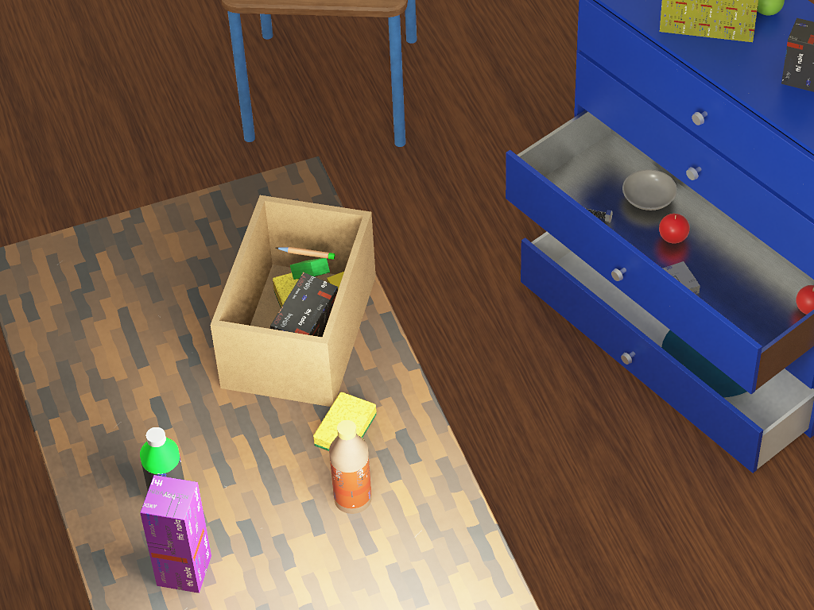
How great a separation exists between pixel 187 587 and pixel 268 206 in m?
0.708

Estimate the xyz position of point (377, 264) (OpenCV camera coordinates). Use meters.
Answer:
(-0.071, -0.095, 4.920)

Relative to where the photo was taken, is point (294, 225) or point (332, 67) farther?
point (332, 67)

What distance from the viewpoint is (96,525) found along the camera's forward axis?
3.369 m

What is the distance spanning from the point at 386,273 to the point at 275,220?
4.236ft

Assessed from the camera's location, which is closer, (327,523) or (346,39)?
(327,523)

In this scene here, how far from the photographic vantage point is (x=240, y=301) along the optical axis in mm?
3536

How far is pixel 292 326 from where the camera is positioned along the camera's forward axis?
136.17 inches

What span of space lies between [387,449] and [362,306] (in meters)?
0.296

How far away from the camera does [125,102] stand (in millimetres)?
5306

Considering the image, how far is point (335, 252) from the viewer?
365.4cm

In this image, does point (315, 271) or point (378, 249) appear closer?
point (315, 271)

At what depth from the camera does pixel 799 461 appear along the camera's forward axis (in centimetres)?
451.2

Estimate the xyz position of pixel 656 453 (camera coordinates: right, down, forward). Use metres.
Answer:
(0.546, 0.327, 4.537)

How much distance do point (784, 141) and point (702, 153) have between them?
0.275 m

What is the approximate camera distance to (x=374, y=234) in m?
4.983

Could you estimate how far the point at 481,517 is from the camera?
3.355 meters
